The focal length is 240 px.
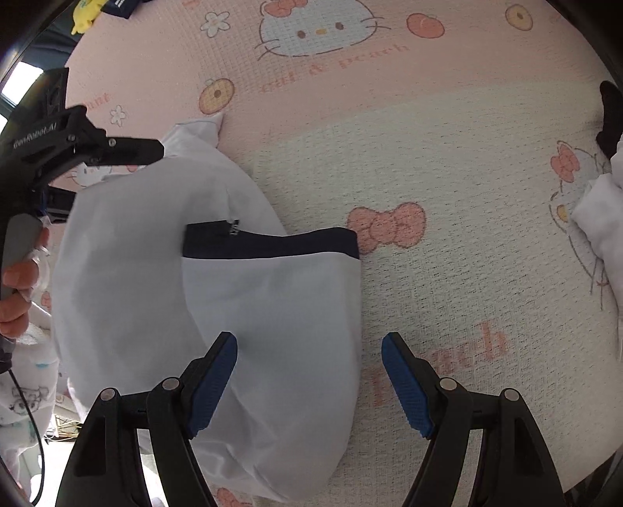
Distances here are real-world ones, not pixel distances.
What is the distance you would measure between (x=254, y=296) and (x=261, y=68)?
0.27m

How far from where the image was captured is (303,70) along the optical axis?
0.17 meters

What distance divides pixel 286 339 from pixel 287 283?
26 mm

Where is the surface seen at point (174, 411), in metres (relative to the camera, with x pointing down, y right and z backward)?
(0.046, -0.044, -0.057)

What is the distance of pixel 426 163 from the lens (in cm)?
10.3

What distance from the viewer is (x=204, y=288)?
0.12 meters

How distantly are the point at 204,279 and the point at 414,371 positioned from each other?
0.353 feet

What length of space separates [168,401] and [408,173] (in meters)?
0.14

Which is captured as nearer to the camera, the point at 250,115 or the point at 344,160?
the point at 344,160

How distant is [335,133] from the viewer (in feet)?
0.42

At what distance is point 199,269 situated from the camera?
119 mm

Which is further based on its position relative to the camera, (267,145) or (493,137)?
(267,145)

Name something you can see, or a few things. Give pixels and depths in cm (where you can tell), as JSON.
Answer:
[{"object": "dark navy band", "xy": [304, 242]}, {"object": "mat", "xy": [467, 194], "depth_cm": 9.5}]

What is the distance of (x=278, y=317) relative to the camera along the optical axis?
10.9 centimetres

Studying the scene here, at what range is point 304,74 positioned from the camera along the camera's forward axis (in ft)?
0.56

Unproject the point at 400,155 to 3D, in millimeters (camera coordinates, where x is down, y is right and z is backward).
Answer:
(-57, 46, -109)

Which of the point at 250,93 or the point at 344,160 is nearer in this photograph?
the point at 344,160

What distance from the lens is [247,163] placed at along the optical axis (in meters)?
0.15
